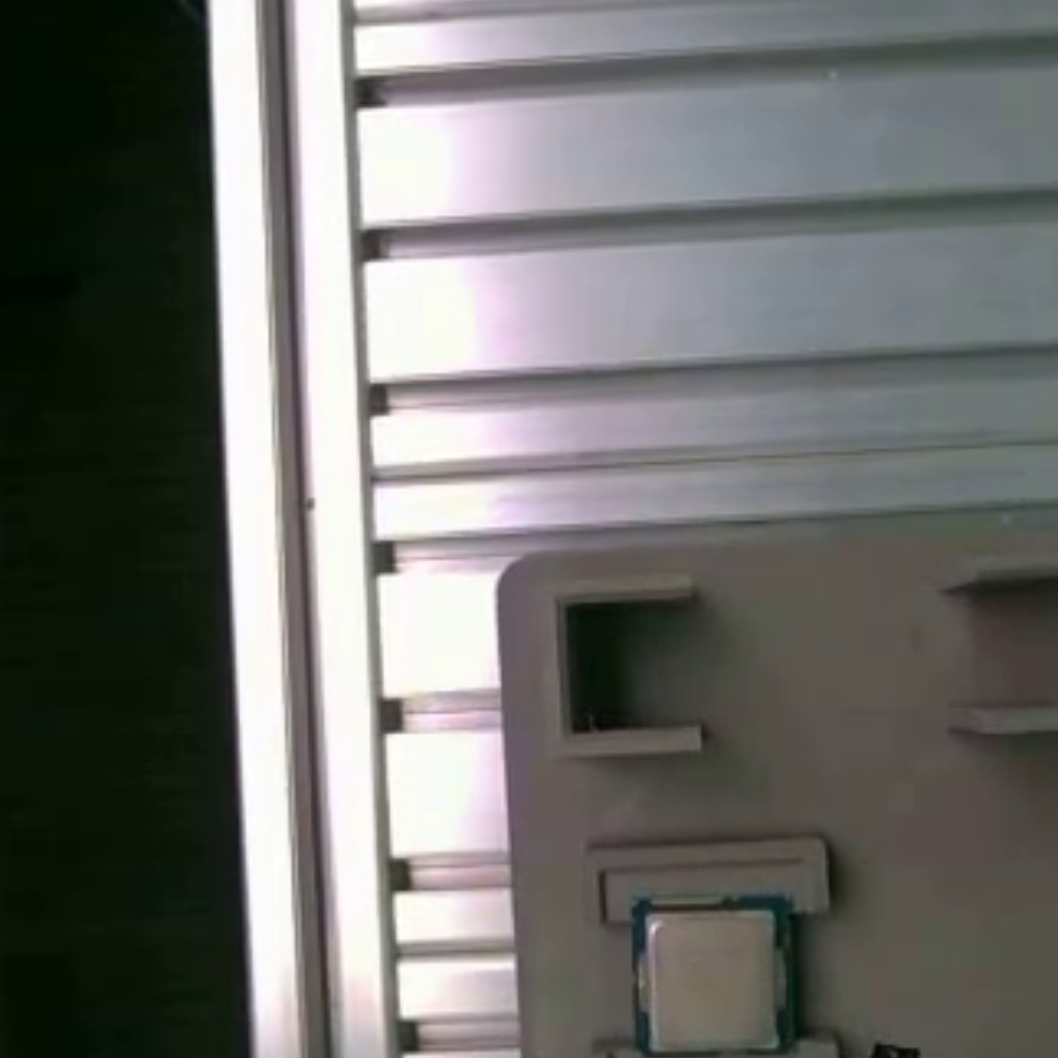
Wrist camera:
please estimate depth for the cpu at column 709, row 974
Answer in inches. 11.9 in
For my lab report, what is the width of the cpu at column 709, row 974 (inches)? 1.4 in
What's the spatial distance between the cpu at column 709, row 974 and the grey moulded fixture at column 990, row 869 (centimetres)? 7.4 cm
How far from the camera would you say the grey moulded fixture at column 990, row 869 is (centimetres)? 31.6 cm
